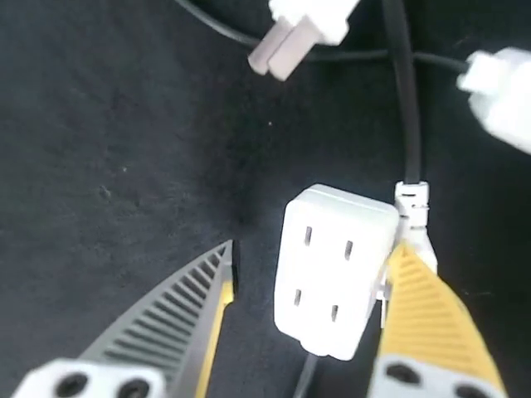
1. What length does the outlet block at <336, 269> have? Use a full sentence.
The maximum extent of the outlet block at <336, 269> is roughly 5.2 centimetres.
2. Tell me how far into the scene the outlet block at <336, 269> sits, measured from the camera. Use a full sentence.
The z-distance from the camera to the outlet block at <336, 269> is 11.0 centimetres.
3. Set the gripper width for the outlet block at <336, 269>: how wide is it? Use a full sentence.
To grasp the outlet block at <336, 269>, the gripper must open about 3.0 centimetres.
